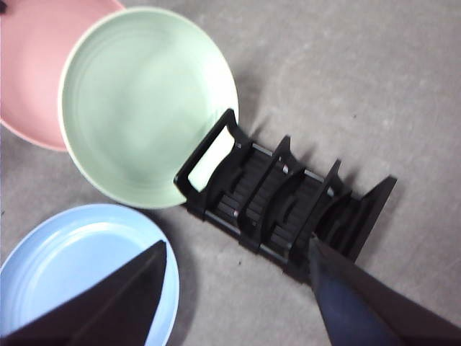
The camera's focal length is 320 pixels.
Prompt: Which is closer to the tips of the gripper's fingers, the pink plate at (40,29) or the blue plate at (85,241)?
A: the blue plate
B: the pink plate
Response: A

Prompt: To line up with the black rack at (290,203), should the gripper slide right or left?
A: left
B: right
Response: B

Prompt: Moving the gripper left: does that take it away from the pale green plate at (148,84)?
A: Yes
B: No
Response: B

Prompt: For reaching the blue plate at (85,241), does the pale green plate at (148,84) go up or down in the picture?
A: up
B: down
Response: B

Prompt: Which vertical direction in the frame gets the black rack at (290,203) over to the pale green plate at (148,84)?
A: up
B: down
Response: A

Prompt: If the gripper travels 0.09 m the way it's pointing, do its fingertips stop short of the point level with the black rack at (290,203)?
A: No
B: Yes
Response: B

